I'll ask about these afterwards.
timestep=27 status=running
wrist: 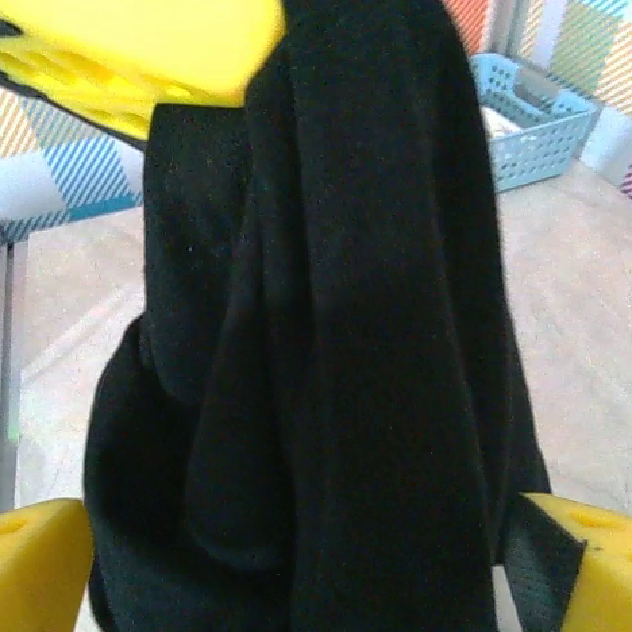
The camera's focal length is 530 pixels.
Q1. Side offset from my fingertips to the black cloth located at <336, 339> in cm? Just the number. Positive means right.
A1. 0.5

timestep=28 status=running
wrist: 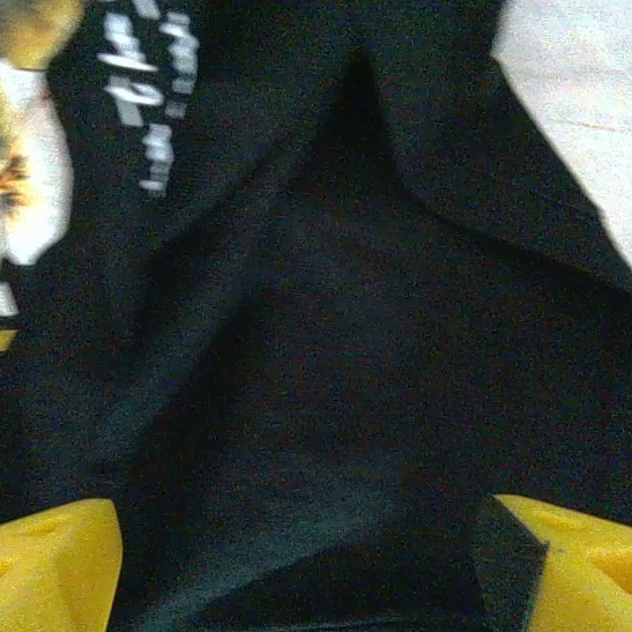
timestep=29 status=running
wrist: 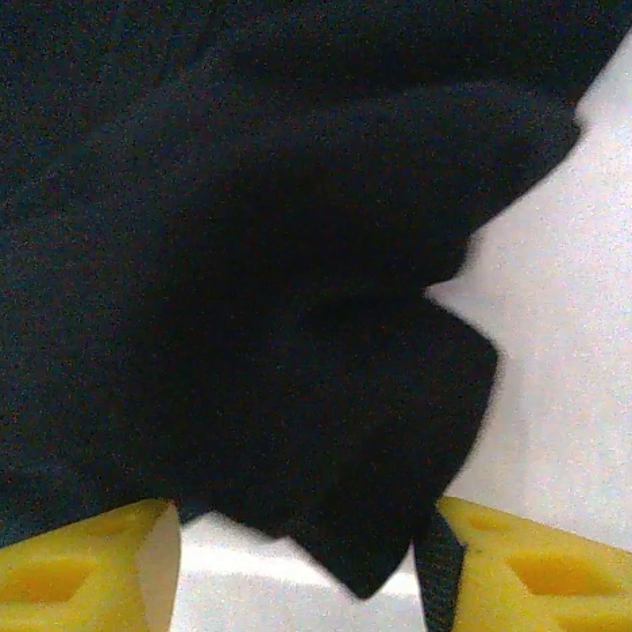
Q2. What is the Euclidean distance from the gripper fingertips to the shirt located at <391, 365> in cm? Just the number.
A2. 3.4

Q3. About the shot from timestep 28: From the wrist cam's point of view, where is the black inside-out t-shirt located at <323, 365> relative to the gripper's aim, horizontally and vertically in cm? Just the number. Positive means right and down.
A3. (0.7, -0.7)

